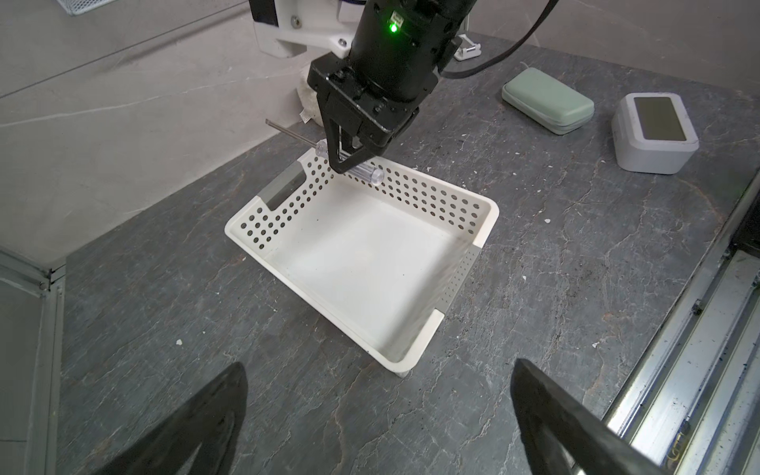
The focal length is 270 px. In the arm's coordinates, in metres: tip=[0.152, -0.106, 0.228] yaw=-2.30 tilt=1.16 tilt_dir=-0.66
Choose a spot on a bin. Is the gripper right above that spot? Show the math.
Bin: at (491, 205)
Going straight down, the gripper lands at: (414, 432)
Offset right in the image ≈ 0.112 m
Offset up in the image ≈ 0.198 m
Image right, in the arm's axes = (cos(yaw), sin(yaw)) = (cos(-2.30), sin(-2.30)) = (-0.666, -0.746)
Image up, in the arm's axes = (-sin(yaw), cos(yaw)) = (0.746, -0.666)
Move = offset right × image right + offset up × image up = 0.112 × (-0.666, -0.746) + 0.198 × (0.746, -0.666) = (0.073, -0.215) m
New position = tip + move = (0.152, -0.106) + (0.073, -0.215) = (0.225, -0.321) m
Distance to move = √(0.073² + (-0.215)²) = 0.227 m
Lined up (within 0.02 m)? 0.227 ≥ 0.02, so no
